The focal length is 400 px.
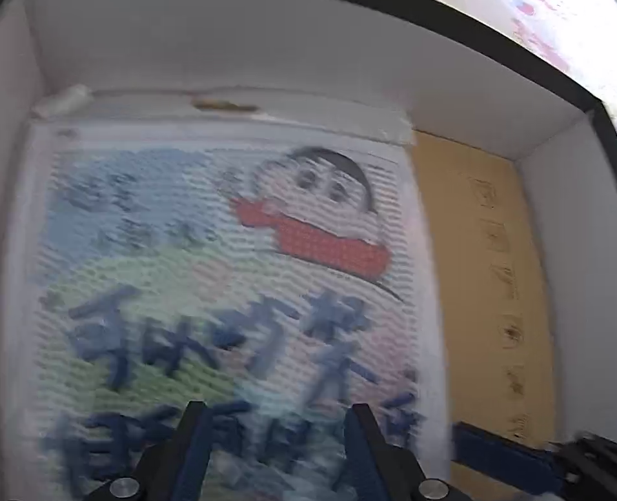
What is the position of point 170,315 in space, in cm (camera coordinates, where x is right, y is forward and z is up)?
(-5.4, 14.9, -2.5)

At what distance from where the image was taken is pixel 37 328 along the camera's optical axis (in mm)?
134

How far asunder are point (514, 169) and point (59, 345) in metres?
0.318

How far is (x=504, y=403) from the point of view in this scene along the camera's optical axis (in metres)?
0.201

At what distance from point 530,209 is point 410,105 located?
0.127 metres

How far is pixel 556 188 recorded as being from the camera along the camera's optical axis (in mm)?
242

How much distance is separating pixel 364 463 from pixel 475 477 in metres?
0.142

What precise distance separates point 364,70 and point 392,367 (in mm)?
149

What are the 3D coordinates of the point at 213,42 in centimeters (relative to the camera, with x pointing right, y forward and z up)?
(-4.0, 16.0, 9.6)

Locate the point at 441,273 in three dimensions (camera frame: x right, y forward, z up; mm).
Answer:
(73, 210, -11)

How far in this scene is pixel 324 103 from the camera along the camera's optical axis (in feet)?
0.682

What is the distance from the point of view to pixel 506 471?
14.7 centimetres

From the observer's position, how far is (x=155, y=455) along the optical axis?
8.1cm

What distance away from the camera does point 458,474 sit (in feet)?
0.584

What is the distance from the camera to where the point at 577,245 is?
223 mm

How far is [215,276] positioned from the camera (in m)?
0.160

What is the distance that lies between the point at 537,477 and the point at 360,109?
0.207 m

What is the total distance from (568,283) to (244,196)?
8.48 inches
